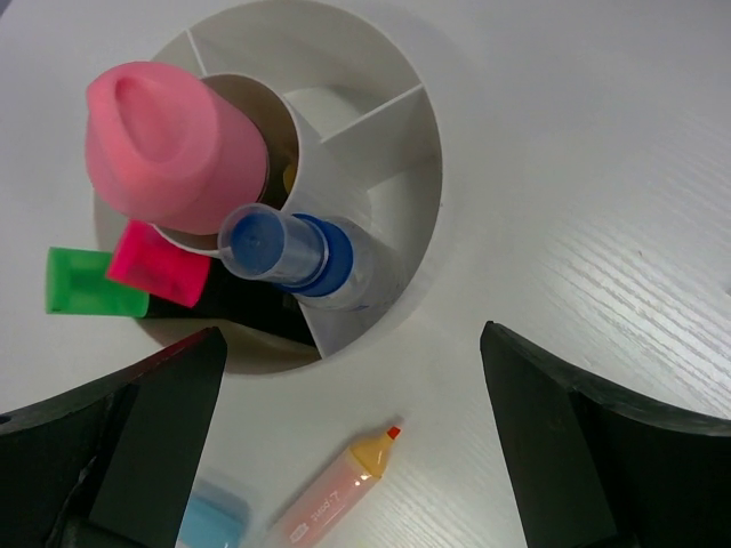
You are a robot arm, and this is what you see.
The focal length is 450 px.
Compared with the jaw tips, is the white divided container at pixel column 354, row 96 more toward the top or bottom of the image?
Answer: top
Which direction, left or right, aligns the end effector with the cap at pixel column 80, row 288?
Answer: left
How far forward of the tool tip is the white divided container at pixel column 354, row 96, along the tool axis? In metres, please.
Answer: 0.14 metres
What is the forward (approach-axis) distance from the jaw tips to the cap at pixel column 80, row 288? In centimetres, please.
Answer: 2 centimetres
